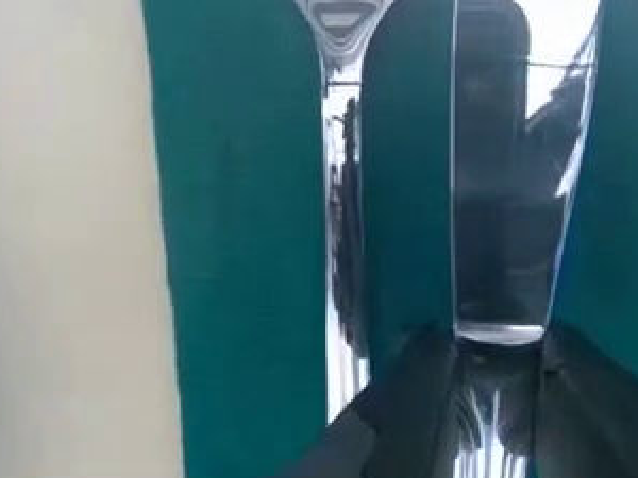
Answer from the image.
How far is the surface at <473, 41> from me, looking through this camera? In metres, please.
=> 0.095 metres
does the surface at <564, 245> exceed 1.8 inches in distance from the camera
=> yes
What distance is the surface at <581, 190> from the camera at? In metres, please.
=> 0.098 metres
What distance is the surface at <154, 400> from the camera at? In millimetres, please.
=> 137 millimetres
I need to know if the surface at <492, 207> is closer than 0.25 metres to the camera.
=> yes
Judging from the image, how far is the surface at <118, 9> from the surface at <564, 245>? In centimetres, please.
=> 8.2 centimetres
